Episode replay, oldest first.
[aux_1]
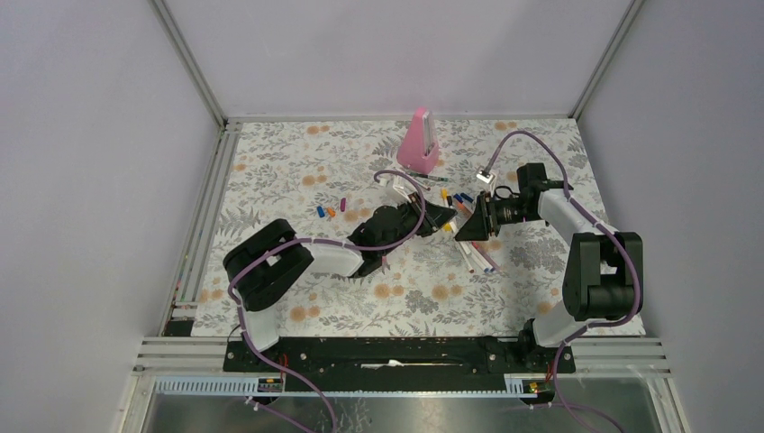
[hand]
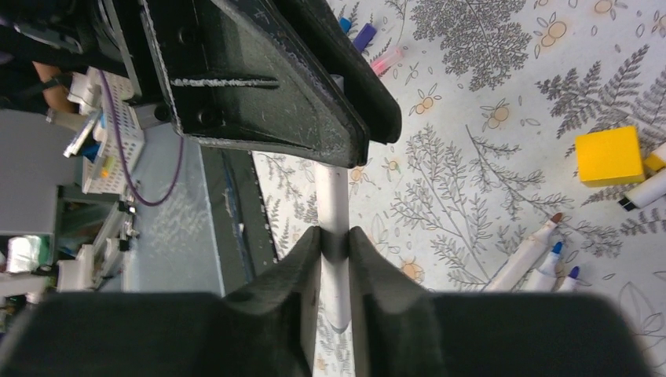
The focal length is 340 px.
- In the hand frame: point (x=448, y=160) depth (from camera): 26 centimetres
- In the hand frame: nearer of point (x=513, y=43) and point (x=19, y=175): point (x=513, y=43)
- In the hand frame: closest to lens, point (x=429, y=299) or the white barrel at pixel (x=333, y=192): point (x=429, y=299)
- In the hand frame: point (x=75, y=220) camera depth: 227 centimetres
